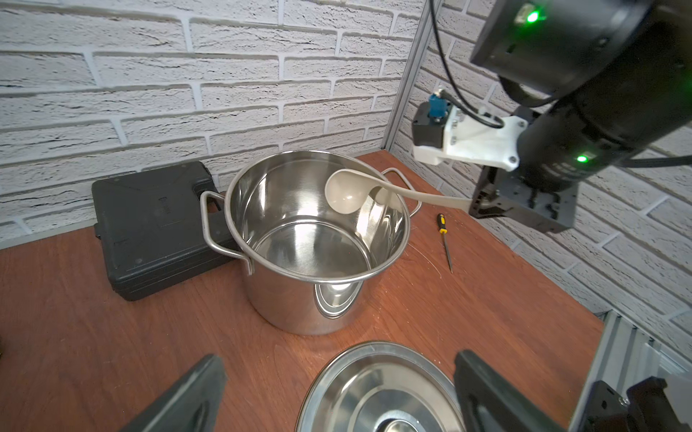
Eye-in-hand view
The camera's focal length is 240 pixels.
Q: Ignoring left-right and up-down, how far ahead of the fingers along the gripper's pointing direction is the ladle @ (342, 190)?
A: ~36.7 centimeters
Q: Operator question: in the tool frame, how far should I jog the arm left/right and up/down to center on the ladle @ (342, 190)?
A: 0.4 centimeters to the right; 6.7 centimeters down
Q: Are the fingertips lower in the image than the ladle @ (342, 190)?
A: yes
